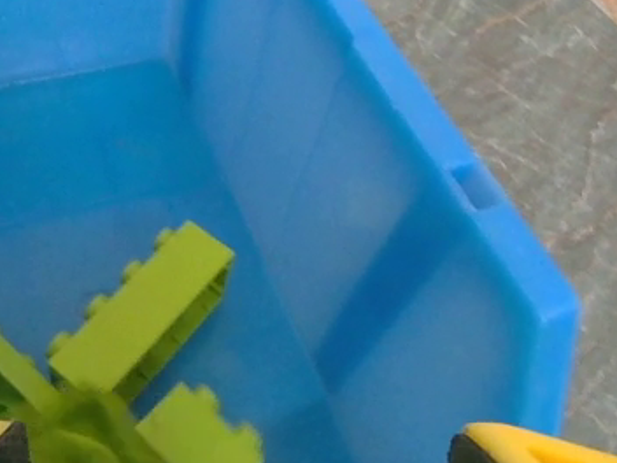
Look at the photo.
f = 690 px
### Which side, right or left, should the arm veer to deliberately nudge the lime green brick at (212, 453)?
Left.

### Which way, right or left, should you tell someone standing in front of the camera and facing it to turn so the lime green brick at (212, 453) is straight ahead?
Right.

